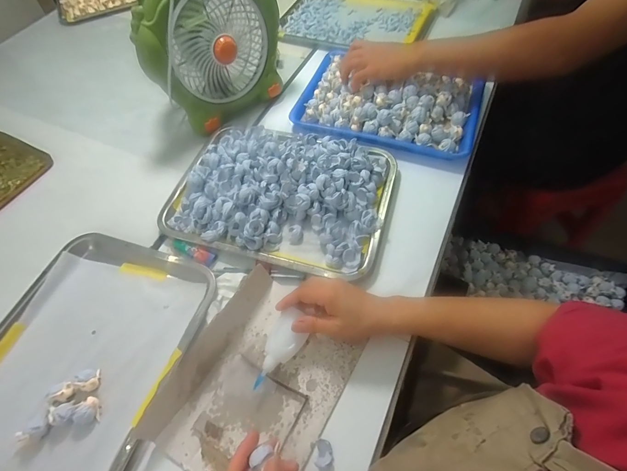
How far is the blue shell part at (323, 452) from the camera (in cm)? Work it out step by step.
Endpoints: (325, 439), (323, 470)
True size: about 3.5 cm
Apparent size = sqrt((325 - 323)^2 + (470 - 439)^2) = 31 px
Focal length: about 340 px
Distance from the camera = focal length * true size / apparent size = 340 * 3.5 / 31 = 38.4 cm
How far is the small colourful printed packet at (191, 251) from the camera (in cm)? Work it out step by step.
Endpoints: (172, 242), (214, 261)
True size: about 7.3 cm
Apparent size = sqrt((214 - 172)^2 + (261 - 242)^2) = 46 px
Distance from the camera = focal length * true size / apparent size = 340 * 7.3 / 46 = 54.0 cm
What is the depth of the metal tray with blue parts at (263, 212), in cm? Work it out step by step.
Endpoints: (179, 181), (383, 234)
True size: about 34.0 cm
Apparent size = sqrt((383 - 179)^2 + (234 - 181)^2) = 211 px
Distance from the camera = focal length * true size / apparent size = 340 * 34.0 / 211 = 54.8 cm
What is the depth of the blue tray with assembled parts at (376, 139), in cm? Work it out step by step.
Endpoints: (304, 88), (477, 122)
True size: about 33.6 cm
Apparent size = sqrt((477 - 304)^2 + (122 - 88)^2) = 176 px
Distance from the camera = focal length * true size / apparent size = 340 * 33.6 / 176 = 64.9 cm
